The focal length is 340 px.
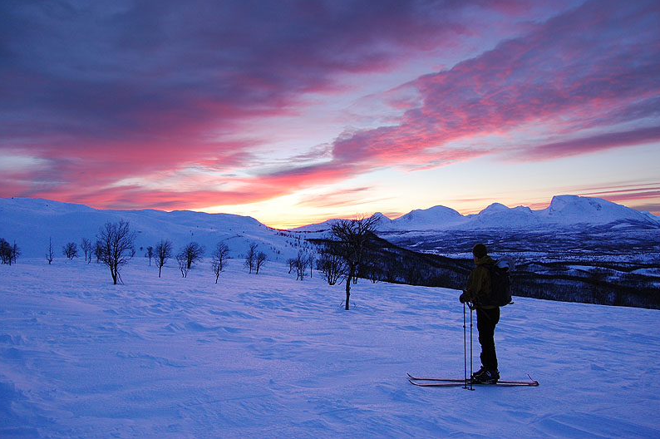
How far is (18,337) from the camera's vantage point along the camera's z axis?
26.3ft

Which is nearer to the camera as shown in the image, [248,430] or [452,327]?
[248,430]

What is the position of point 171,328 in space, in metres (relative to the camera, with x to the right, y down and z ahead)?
(-4.84, 3.34, 10.34)

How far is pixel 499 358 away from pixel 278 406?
5801 mm

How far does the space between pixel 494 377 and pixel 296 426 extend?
12.2ft

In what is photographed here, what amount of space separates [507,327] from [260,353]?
9705 mm

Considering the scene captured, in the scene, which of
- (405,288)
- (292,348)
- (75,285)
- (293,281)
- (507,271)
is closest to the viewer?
(507,271)

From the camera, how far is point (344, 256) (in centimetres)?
1971

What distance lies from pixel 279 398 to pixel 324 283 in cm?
4688

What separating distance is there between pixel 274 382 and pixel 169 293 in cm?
1551

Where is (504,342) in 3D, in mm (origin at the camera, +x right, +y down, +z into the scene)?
(5222, 3679, 10087)

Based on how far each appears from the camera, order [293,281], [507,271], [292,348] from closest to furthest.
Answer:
[507,271] → [292,348] → [293,281]

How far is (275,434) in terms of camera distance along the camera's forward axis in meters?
4.01

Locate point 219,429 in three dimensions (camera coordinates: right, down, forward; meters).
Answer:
(-1.35, 2.58, 4.14)

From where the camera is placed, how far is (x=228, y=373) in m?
6.31

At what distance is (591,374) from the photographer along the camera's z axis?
22.2 ft

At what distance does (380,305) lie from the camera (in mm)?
19506

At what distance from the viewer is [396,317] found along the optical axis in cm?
1505

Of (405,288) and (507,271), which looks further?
(405,288)

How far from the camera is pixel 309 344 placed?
8830 millimetres

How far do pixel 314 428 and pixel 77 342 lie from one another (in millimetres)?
7098

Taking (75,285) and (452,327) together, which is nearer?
(452,327)

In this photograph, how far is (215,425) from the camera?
4.26 meters
